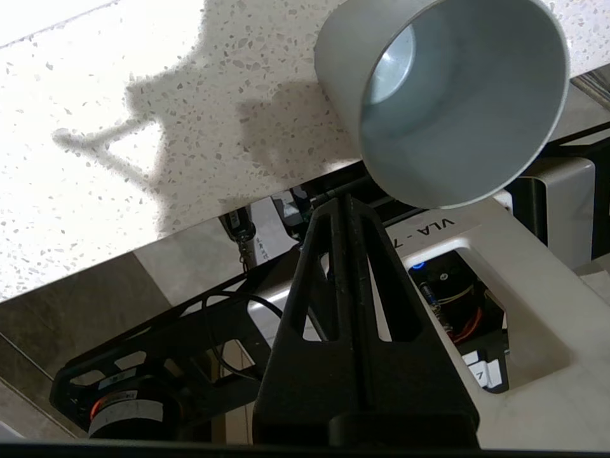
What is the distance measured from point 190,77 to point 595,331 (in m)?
0.295

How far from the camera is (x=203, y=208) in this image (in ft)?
0.890

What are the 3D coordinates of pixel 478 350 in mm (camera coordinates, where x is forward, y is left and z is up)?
(462, -196, -138)

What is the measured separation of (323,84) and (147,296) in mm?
1186

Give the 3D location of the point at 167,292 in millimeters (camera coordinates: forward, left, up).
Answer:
(1394, 466, -217)

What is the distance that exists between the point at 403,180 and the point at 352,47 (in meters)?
0.056

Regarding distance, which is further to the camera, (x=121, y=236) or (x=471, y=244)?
(x=471, y=244)

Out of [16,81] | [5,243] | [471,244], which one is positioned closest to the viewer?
[16,81]

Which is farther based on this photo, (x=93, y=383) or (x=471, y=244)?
(x=93, y=383)

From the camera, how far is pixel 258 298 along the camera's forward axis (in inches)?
15.58

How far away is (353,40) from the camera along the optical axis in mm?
159

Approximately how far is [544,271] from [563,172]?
0.463 feet

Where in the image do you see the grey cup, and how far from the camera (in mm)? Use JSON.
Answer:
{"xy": [449, 102], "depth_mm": 206}

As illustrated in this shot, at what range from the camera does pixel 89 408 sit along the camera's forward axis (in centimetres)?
42.2

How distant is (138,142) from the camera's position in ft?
0.789

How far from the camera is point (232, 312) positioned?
410 millimetres

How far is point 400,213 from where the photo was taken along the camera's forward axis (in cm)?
42.1

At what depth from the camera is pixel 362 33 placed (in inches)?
5.98
